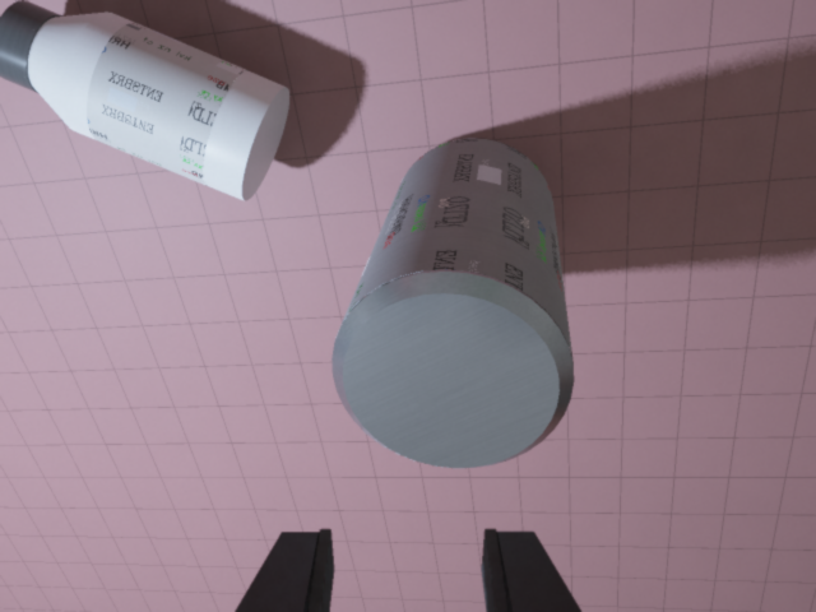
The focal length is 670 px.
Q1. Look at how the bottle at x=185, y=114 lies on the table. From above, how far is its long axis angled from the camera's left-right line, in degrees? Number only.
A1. 21

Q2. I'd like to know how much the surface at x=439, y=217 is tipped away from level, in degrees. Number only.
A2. 90

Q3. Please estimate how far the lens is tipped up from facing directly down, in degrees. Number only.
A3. 32

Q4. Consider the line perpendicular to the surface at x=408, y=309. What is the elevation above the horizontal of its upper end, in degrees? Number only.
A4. 90

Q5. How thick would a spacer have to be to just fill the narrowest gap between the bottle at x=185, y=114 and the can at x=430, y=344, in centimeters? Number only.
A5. 5.3

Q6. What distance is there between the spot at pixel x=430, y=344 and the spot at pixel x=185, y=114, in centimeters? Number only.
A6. 12.8

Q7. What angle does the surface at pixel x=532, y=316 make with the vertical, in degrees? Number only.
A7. 46

